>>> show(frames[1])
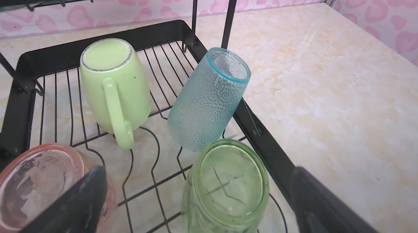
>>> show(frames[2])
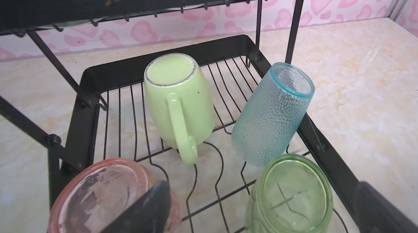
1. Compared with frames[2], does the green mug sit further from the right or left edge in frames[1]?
Right
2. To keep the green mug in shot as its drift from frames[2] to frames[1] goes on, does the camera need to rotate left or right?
Left
